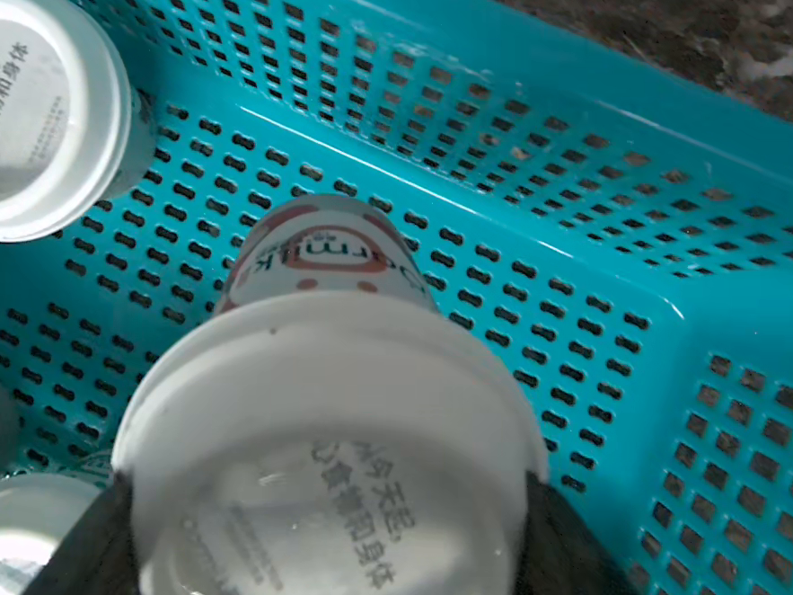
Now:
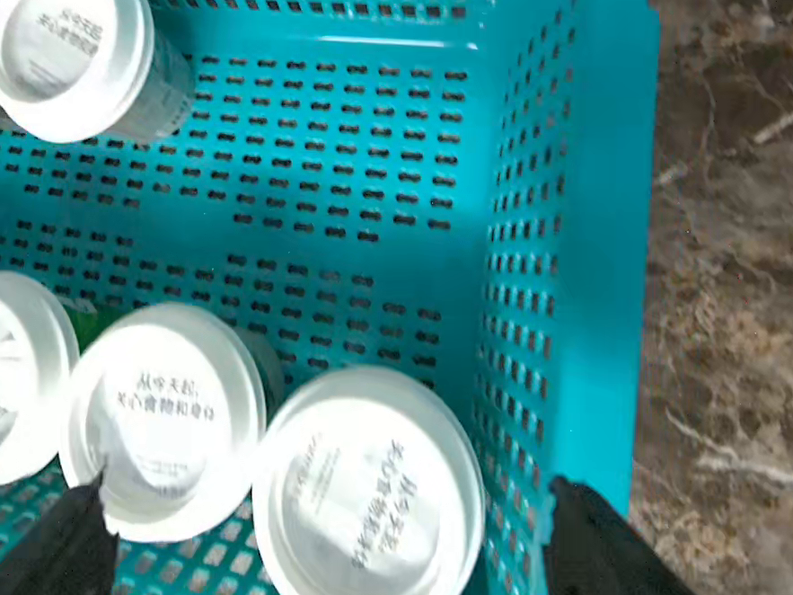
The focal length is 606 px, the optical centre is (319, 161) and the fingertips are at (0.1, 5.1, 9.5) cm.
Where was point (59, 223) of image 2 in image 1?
[106, 325]
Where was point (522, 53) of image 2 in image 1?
[760, 384]
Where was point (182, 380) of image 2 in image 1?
out of view
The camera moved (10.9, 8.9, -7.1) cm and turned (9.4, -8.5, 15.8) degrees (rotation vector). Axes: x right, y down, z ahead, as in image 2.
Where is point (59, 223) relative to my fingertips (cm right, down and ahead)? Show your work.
Same point in image 1: (106, 325)
Lens distortion: small
Corrected for the turn = (106, 325) rotated by (-9.4, 8.5, -15.8) degrees = (258, 471)
Shift in y = 471 − 223 = 248 px
Pixels from centre = 471 − 161 = 310 px
Depth = (focal length × move down − pixels from centre × move ahead) / shift = (606 × 8.9 − 310 × (-7.1)) / 248 = (5393.4 − (-2201)) / 248 = 7594.4 / 248 = 30.6 cm
Right of the camera ≈ -13.1 cm
Down from the camera ≈ 2.9 cm
From the fingertips = (right, down, depth) − fingertips = (-13.1, 2.9, 30.6) − (0.1, 5.1, 9.5) = (-13.2, -2.2, 21.1) cm
Between the fingers? no
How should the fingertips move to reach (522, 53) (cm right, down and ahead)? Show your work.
Same point in image 1: (760, 384)
Lens distortion: small
Corrected for the turn = (760, 384) rotated by (-9.4, 8.5, -15.8) degrees = (1025, 371)
Shift in x = 1025 − 522 = 503 px
Pixels from centre = 1025 − 319 = 706 px
Depth = (focal length × move right − pixels from centre × move ahead) / shift = (606 × 10.9 − 706 × (-7.1)) / 503 = (6605.4 − (-5012.6)) / 503 = 11618 / 503 = 23.1 cm
Right of the camera ≈ 7.7 cm
Down from the camera ≈ -3.8 cm
From the fingertips = (right, down, depth) − fingertips = (7.7, -3.8, 23.1) − (0.1, 5.1, 9.5) = (7.6, -8.9, 13.6) cm
Between the fingers? no
